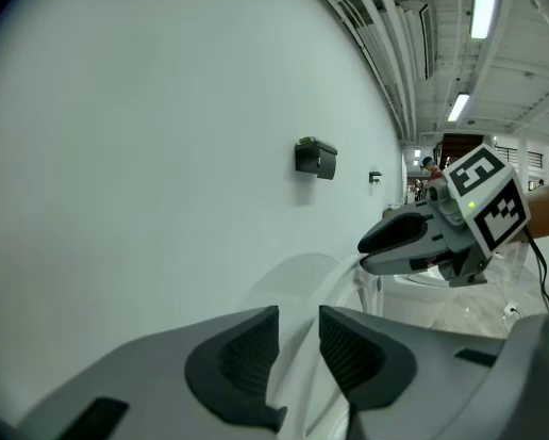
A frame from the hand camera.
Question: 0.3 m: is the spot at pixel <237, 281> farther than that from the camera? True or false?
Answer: true

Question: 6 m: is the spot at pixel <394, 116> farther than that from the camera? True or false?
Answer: false

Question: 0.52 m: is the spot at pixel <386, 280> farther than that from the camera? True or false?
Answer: true

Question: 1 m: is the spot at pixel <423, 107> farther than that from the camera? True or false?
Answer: true

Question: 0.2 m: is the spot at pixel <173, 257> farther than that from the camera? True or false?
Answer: true

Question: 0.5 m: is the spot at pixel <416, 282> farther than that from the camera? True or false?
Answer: true

